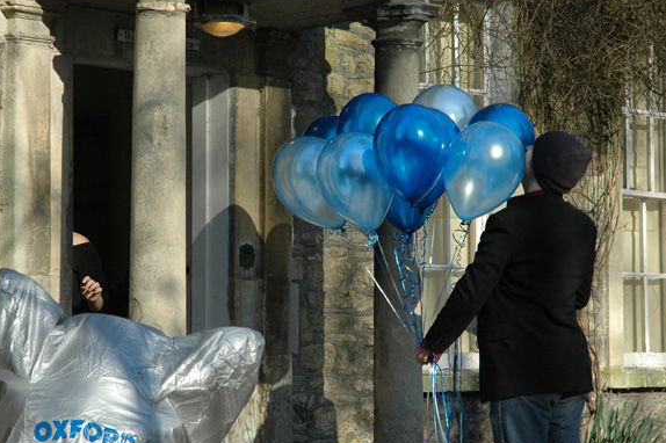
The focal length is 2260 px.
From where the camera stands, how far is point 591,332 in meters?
16.1

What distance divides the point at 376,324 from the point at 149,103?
7.97ft

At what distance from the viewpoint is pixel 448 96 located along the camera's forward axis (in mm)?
10960

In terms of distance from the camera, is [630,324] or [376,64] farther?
[630,324]

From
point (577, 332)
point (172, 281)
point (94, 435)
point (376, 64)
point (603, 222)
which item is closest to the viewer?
point (94, 435)

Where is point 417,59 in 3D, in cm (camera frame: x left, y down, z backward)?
(-46, -88, -1234)

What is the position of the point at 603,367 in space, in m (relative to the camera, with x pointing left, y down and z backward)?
(-1.92, 1.03, -16.06)

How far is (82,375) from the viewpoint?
7.45 m

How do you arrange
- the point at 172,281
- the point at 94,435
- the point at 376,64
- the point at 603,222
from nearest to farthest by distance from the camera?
the point at 94,435
the point at 172,281
the point at 376,64
the point at 603,222

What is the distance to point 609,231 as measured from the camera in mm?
16067

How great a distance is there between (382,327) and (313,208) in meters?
1.74

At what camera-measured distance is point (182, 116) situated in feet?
34.5

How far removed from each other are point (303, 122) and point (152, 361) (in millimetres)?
6314

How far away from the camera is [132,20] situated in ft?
40.7

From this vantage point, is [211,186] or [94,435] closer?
[94,435]

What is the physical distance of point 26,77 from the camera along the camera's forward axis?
11.4 m

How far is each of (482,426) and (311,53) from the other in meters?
2.91

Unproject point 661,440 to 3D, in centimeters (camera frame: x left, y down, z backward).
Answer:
(-245, 163, -1688)

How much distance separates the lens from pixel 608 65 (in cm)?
1597

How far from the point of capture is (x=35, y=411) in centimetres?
724

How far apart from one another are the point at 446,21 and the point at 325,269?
2.17 m

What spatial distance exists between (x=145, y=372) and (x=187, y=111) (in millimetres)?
6136
